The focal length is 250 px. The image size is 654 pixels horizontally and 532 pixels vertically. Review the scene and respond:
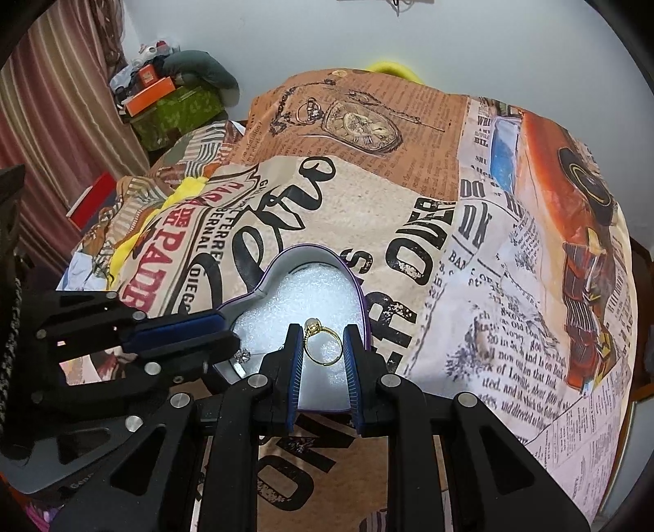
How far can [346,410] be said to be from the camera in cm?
11.4

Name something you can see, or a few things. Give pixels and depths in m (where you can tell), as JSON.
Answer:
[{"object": "green bag", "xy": [172, 106], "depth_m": 0.975}, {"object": "gold ring", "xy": [321, 343]}]

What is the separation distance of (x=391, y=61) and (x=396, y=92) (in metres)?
0.699

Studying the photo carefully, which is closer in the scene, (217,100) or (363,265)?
(363,265)

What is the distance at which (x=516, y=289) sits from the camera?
0.179m

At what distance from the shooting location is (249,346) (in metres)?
0.147

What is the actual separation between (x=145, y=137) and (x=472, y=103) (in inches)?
65.94

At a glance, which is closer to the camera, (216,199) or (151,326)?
(151,326)

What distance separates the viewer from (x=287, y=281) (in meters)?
0.164

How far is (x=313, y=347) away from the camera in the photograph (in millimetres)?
139

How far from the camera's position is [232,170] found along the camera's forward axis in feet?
1.172

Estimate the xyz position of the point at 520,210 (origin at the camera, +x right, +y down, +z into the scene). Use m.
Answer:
(0.230, -0.068, 0.215)

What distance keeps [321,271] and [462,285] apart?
114mm

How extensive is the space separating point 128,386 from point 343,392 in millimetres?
104

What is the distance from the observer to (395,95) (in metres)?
0.395

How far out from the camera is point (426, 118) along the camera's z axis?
376 millimetres

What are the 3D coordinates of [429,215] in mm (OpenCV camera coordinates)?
(99, -50, 208)

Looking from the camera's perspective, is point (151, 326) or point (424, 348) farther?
point (424, 348)
